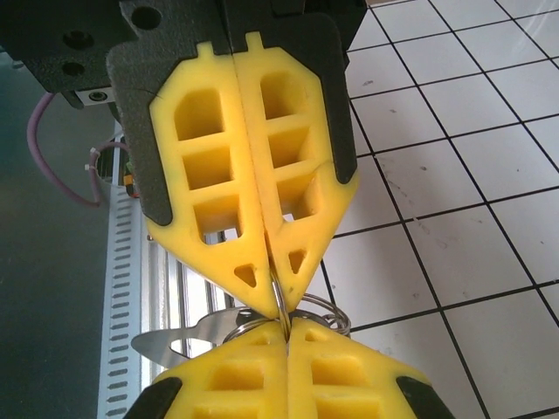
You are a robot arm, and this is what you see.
<question>Which of the point at (19, 377) and the point at (444, 165) is at the greater distance from the camera?
A) the point at (444, 165)
B) the point at (19, 377)</question>
<answer>A) the point at (444, 165)</answer>
<question>camera to the point at (424, 122) distance pls
A) 0.095 m
B) 0.207 m
C) 0.453 m</question>
<answer>C) 0.453 m</answer>
<question>I want the one farther from the camera, the point at (373, 52) or the point at (359, 202).
A) the point at (373, 52)
B) the point at (359, 202)</question>
<answer>A) the point at (373, 52)</answer>
<question>distance from camera to the point at (15, 143)?
A) 0.317 m
B) 0.483 m</question>
<answer>B) 0.483 m</answer>
<question>Estimate depth: the point at (244, 34).
A) 0.150 m
B) 0.075 m
C) 0.037 m</question>
<answer>B) 0.075 m</answer>
